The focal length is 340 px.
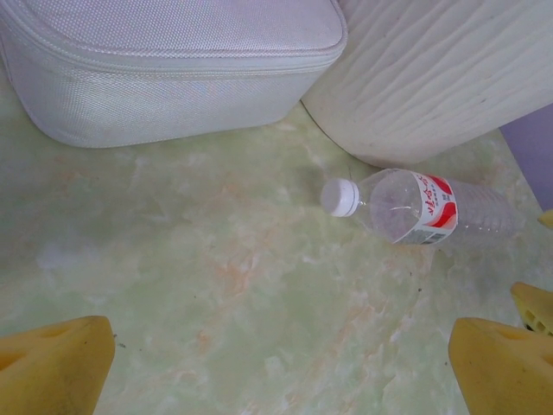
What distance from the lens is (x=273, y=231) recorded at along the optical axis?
283mm

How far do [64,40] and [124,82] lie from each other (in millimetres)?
32

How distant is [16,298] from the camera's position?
0.189m

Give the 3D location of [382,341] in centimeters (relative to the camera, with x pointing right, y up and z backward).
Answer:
(9.3, -11.9, -29.7)

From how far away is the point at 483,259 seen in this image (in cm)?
40.8

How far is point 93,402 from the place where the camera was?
8.7 centimetres

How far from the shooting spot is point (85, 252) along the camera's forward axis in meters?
0.213

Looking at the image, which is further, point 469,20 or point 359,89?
point 359,89

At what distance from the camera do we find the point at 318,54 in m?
0.244

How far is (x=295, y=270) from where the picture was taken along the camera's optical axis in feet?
0.921

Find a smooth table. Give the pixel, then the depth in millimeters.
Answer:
(216, 285), 245 millimeters

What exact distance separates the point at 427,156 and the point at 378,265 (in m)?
0.126

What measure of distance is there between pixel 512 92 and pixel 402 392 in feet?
0.836

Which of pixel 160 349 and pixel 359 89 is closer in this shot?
pixel 160 349

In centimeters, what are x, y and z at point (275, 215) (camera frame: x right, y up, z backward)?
(-0.1, -0.7, -28.9)

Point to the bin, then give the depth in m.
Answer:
(432, 78), 0.254 m

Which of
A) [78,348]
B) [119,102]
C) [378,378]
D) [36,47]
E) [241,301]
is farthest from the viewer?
[378,378]

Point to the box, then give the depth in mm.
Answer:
(173, 69), 187 mm

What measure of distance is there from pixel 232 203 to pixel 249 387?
13.5cm

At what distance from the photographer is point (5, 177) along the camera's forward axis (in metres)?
0.206
